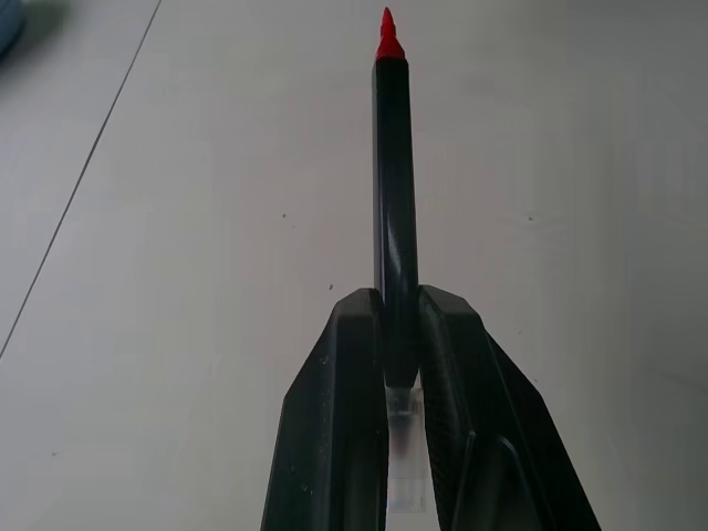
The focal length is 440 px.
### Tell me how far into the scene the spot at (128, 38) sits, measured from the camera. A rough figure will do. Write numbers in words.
twelve inches

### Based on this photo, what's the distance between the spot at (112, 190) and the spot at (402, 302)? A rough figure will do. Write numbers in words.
eight inches

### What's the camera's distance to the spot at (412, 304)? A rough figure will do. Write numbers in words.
four inches

